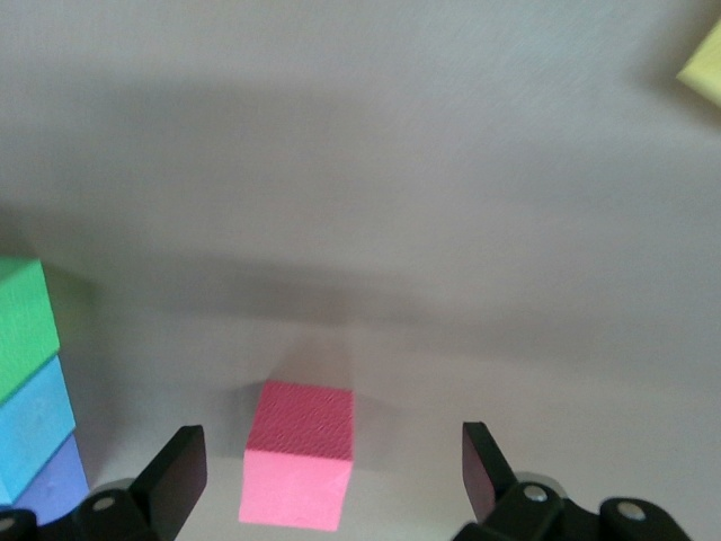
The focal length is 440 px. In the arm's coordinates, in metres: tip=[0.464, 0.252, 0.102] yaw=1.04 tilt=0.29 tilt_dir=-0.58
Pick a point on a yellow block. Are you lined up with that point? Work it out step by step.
Yellow block: at (700, 73)
Going straight down, the gripper lands at: (345, 302)
Offset right in the picture ≈ 0.175 m
Offset up in the picture ≈ 0.123 m
Picture right, in the arm's axes = (cos(yaw), sin(yaw)) = (cos(1.04), sin(1.04)) = (0.506, 0.862)
Picture up, in the arm's axes = (-sin(yaw), cos(yaw)) = (-0.862, 0.506)
Move = offset right * picture right + offset up * picture up = 0.175 * (0.506, 0.862) + 0.123 * (-0.862, 0.506) = (-0.017, 0.213) m
Goal = tip + move = (0.464, 0.252) + (-0.017, 0.213) = (0.447, 0.465) m
Distance to move = sqrt((-0.017)^2 + 0.213^2) = 0.214 m
Lined up (within 0.02 m)? 0.214 >= 0.02, so no
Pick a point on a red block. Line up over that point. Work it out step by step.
Red block: at (299, 450)
Going straight down, the gripper lands at: (345, 302)
Offset right in the picture ≈ -0.025 m
Offset up in the picture ≈ -0.061 m
Picture right, in the arm's axes = (cos(yaw), sin(yaw)) = (cos(1.04), sin(1.04)) = (0.506, 0.862)
Picture up, in the arm's axes = (-sin(yaw), cos(yaw)) = (-0.862, 0.506)
Move = offset right * picture right + offset up * picture up = -0.025 * (0.506, 0.862) + (-0.061) * (-0.862, 0.506) = (0.040, -0.052) m
Goal = tip + move = (0.464, 0.252) + (0.040, -0.052) = (0.504, 0.200) m
Distance to move = sqrt(0.040^2 + (-0.052)^2) = 0.066 m
Lined up before the move (within 0.02 m)? 0.066 >= 0.02, so no
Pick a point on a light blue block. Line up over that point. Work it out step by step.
Light blue block: at (36, 417)
Going straight down, the gripper lands at: (345, 302)
Offset right in the picture ≈ -0.185 m
Offset up in the picture ≈ -0.060 m
Picture right, in the arm's axes = (cos(yaw), sin(yaw)) = (cos(1.04), sin(1.04)) = (0.506, 0.862)
Picture up, in the arm's axes = (-sin(yaw), cos(yaw)) = (-0.862, 0.506)
Move = offset right * picture right + offset up * picture up = -0.185 * (0.506, 0.862) + (-0.060) * (-0.862, 0.506) = (-0.042, -0.190) m
Goal = tip + move = (0.464, 0.252) + (-0.042, -0.190) = (0.422, 0.062) m
Distance to move = sqrt((-0.042)^2 + (-0.190)^2) = 0.195 m
Lined up before the move (within 0.02 m)? 0.195 >= 0.02, so no
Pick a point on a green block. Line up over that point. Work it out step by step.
Green block: at (28, 333)
Going straight down, the gripper lands at: (345, 302)
Offset right in the picture ≈ -0.178 m
Offset up in the picture ≈ -0.006 m
Picture right, in the arm's axes = (cos(yaw), sin(yaw)) = (cos(1.04), sin(1.04)) = (0.506, 0.862)
Picture up, in the arm's axes = (-sin(yaw), cos(yaw)) = (-0.862, 0.506)
Move = offset right * picture right + offset up * picture up = -0.178 * (0.506, 0.862) + (-0.006) * (-0.862, 0.506) = (-0.085, -0.156) m
Goal = tip + move = (0.464, 0.252) + (-0.085, -0.156) = (0.379, 0.096) m
Distance to move = sqrt((-0.085)^2 + (-0.156)^2) = 0.178 m
Lined up before the move (within 0.02 m)? 0.178 >= 0.02, so no
